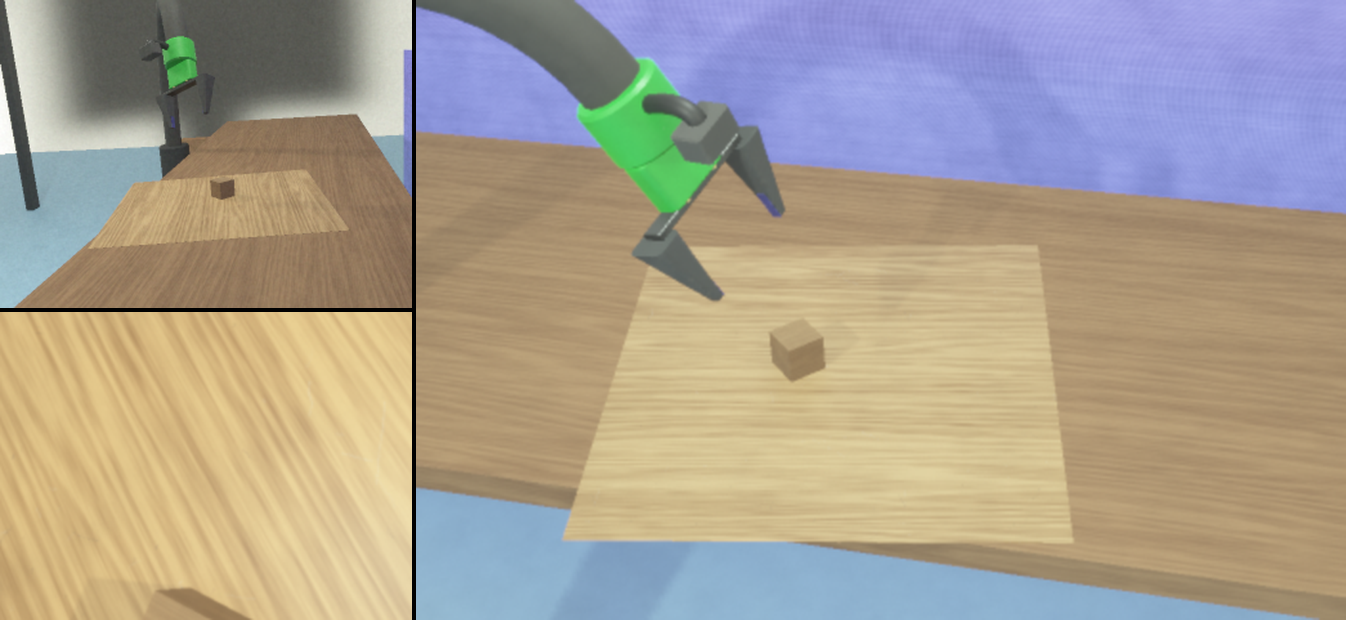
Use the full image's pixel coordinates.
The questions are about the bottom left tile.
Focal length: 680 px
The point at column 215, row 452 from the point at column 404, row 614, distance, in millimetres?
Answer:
104 millimeters
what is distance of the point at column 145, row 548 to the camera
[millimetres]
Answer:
306 millimeters
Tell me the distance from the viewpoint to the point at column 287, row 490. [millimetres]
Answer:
284 millimeters
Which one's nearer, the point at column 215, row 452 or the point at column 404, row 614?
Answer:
the point at column 404, row 614
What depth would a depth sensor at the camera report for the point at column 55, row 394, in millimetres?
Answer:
336 millimeters
